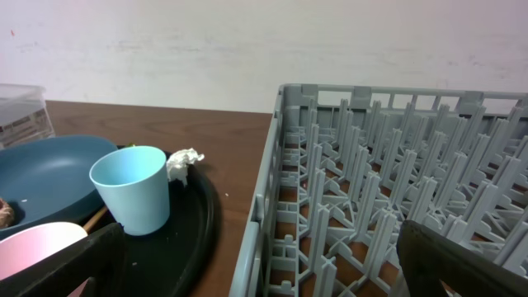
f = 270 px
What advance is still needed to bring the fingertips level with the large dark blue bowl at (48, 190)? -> 9.5 inches
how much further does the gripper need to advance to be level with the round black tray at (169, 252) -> 5.7 inches
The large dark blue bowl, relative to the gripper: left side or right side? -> Left
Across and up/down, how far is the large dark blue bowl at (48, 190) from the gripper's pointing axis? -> 11.9 inches to the left, 5.5 inches down
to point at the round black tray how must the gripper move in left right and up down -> 4.0 inches to the left, 6.1 inches down
